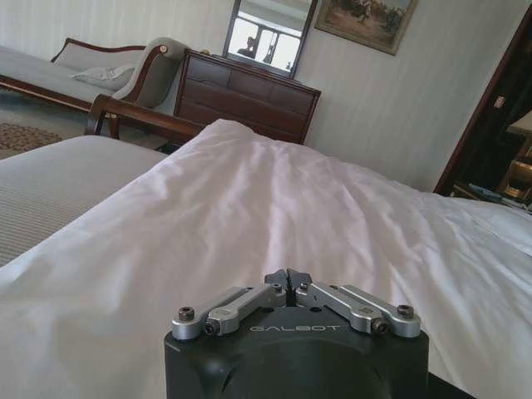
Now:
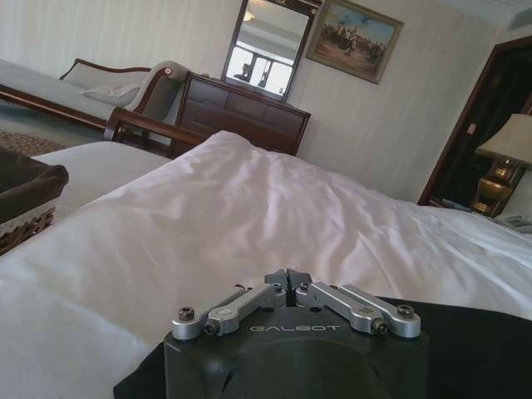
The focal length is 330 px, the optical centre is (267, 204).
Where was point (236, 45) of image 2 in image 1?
[238, 16]
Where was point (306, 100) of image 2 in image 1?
[316, 76]
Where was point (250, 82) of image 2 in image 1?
[255, 58]
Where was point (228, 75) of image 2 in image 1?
[230, 50]
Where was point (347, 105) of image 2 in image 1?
[361, 79]
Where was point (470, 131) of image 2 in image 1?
[497, 105]
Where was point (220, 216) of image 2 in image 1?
[196, 274]
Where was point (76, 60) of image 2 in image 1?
[67, 40]
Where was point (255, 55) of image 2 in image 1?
[260, 27]
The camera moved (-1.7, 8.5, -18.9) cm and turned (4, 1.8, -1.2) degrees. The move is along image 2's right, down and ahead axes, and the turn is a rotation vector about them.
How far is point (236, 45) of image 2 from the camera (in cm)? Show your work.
Match in image 1: (238, 16)
Lens distortion: small
Without the rotation = (238, 16) rotated by (-4, -1.8, 1.2) degrees = (232, 44)
Disparity in x = 232 - 236 = -4 px, too small to triangulate
Estimated depth ≈ 322.0 cm
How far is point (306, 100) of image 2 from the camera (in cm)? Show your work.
Match in image 1: (316, 76)
Lens distortion: small
Without the rotation = (316, 76) rotated by (-4, -1.8, 1.2) degrees = (307, 103)
Disparity in y = 103 - 100 = 3 px, too small to triangulate
Estimated depth ≈ 342.6 cm
